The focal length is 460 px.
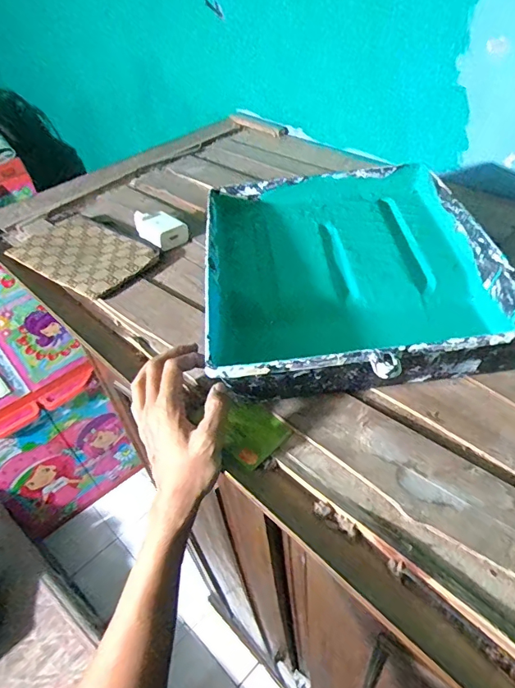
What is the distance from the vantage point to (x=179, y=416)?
1.274 feet

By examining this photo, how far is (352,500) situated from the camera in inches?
13.95

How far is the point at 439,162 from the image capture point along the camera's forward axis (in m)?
0.72

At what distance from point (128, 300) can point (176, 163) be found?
0.41 m

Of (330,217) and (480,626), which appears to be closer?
(480,626)

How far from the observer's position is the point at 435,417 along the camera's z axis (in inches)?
15.77

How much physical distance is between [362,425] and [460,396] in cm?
9.7

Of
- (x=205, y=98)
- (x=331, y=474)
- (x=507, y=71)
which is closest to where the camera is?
(x=331, y=474)

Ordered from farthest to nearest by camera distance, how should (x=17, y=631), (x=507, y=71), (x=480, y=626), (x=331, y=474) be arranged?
1. (x=17, y=631)
2. (x=507, y=71)
3. (x=331, y=474)
4. (x=480, y=626)

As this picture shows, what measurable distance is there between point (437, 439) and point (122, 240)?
1.656 feet

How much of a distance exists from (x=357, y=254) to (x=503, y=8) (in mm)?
350

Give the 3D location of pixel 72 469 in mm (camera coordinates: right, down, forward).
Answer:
(-921, 627, 2298)

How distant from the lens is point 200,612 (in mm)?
1997

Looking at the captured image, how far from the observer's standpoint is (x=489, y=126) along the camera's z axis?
0.65 meters

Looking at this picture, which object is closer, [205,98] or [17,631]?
[205,98]

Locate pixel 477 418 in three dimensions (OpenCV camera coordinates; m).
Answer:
(0.194, 0.065, 0.394)

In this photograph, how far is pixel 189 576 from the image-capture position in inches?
79.79

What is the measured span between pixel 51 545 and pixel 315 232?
2.45 meters

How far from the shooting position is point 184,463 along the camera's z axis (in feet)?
1.24

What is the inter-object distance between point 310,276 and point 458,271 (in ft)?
0.54

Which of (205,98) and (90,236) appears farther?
(205,98)

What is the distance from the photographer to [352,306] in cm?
49.9

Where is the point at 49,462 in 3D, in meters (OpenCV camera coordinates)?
(-0.993, 0.570, 2.210)
